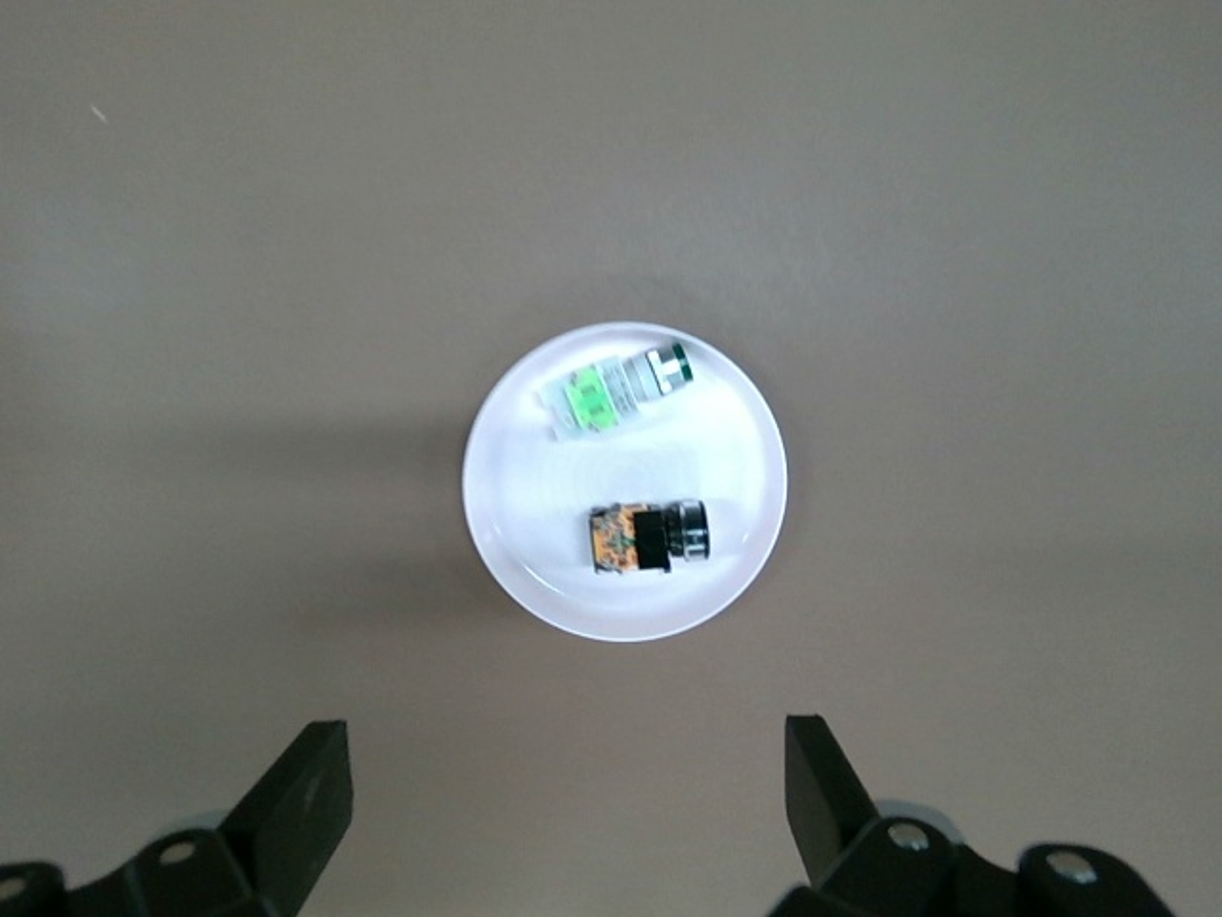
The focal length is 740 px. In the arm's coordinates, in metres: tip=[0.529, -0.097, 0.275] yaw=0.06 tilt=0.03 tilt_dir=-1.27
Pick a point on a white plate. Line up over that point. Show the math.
White plate: pixel (707, 444)
Where the gripper would land: (589, 494)
Offset right in the picture ≈ 0.070 m
Offset up in the picture ≈ 0.029 m
Picture right, in the arm's axes = (cos(yaw), sin(yaw)) = (cos(0.06), sin(0.06)) = (0.998, 0.060)
Picture up, in the arm's axes = (-sin(yaw), cos(yaw)) = (-0.060, 0.998)
Move = offset right × picture right + offset up × picture up = 0.070 × (0.998, 0.060) + 0.029 × (-0.060, 0.998) = (0.068, 0.033) m
Target = tip + move = (0.529, -0.097) + (0.068, 0.033) = (0.597, -0.064) m
Length of the move = √(0.068² + 0.033²) = 0.076 m
Lined up to begin with (within 0.02 m)? 0.076 ≥ 0.02, so no
